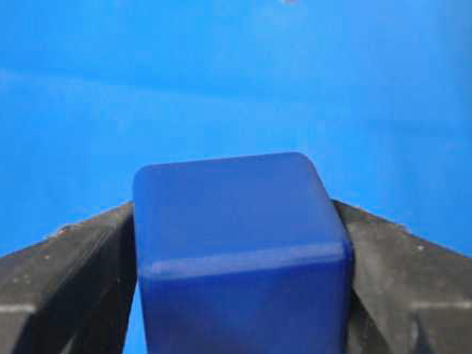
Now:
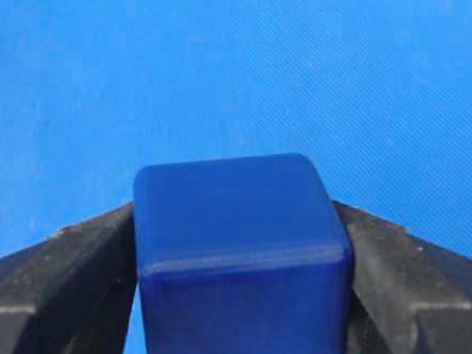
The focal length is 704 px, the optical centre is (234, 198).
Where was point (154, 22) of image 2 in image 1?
[129, 181]
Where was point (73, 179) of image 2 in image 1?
hidden
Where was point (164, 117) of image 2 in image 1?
hidden
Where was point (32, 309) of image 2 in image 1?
on the gripper
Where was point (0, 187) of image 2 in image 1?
hidden
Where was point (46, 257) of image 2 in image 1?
on the gripper
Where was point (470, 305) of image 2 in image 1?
on the gripper
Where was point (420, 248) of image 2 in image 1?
on the gripper
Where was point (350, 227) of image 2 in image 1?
on the gripper
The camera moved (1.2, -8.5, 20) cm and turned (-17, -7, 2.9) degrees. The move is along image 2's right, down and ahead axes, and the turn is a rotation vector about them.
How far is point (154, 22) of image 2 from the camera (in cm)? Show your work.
Same point in image 1: (129, 181)
Lens distortion: small
With the camera's turn undone = (129, 181) rotated by (17, 7, -2.9) degrees = (207, -31)
Parallax in x = 207 − 154 = 53 px
Pixels from centre = 207 − 234 = -27 px
Depth = (focal length × move right − pixels from centre × move ahead) / parallax = (704 × 1.2 − (-27) × 20) / 53 = (844.8 − (-540)) / 53 = 1384.8 / 53 = 26.1 cm
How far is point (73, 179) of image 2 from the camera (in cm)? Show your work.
Same point in image 1: hidden, so can't triangulate
Depth ≈ 24.7 cm
